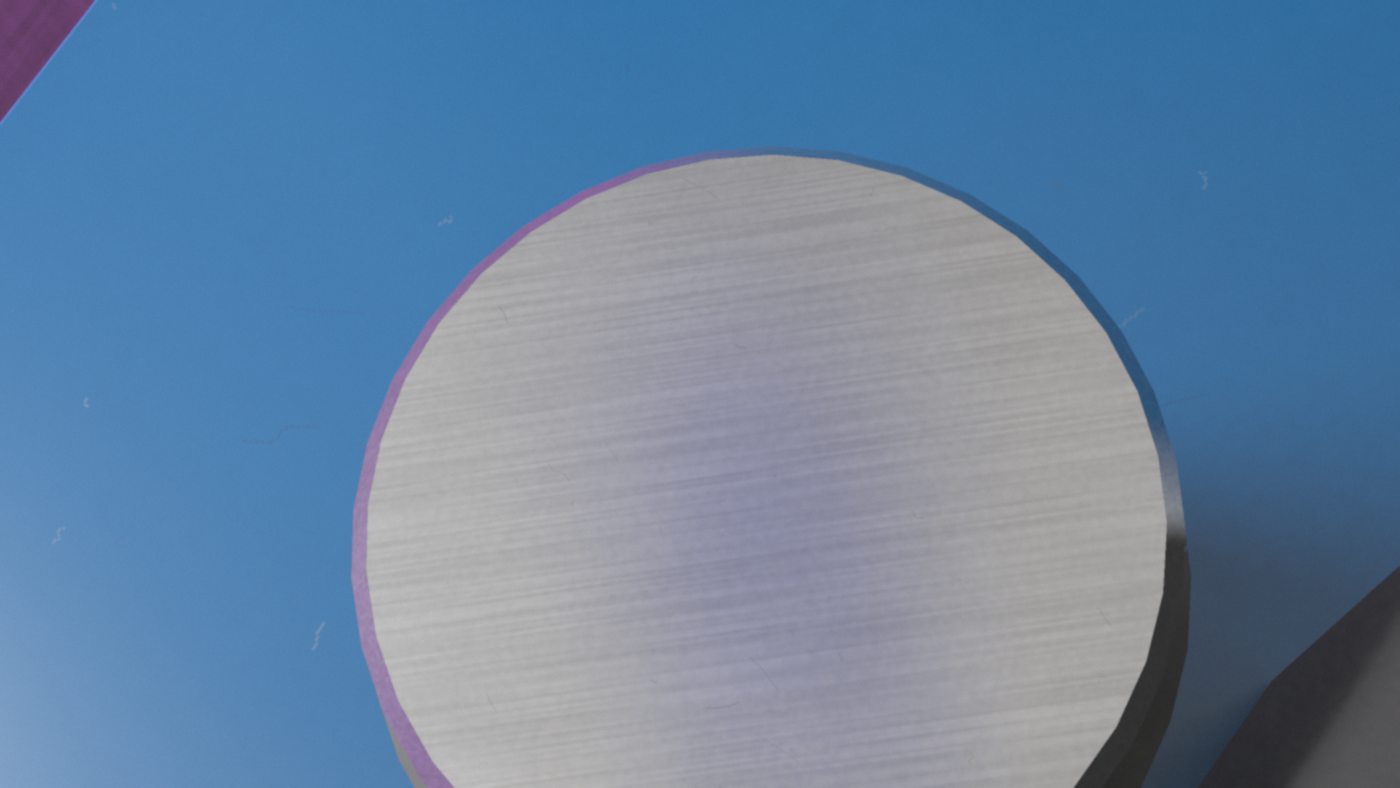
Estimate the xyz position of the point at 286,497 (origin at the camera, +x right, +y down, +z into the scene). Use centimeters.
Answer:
(-7.1, 1.8, 30.6)

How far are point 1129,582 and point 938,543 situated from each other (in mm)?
18

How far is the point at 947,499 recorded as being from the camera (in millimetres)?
167

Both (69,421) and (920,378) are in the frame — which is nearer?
(920,378)

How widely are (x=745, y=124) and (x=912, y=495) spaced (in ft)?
0.54

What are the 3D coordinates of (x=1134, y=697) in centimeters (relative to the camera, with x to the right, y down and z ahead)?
(3.9, 2.7, 16.0)

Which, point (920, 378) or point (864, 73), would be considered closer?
point (920, 378)

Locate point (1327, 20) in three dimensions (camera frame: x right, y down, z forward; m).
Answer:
(0.111, -0.066, 0.318)

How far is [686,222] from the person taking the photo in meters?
0.18

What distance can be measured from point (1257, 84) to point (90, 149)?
0.695 feet

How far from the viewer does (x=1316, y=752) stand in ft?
0.55

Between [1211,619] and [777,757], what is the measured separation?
0.474ft

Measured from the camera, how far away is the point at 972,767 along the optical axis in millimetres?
159

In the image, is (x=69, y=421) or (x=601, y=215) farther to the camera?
(x=69, y=421)

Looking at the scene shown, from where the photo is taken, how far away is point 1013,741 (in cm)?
15.9

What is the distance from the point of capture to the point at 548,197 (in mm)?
320

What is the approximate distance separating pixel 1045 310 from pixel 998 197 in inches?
5.65

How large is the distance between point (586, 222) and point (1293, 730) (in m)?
0.10

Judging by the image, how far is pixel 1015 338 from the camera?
172mm

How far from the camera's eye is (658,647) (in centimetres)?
16.5

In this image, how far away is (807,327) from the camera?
0.17 m
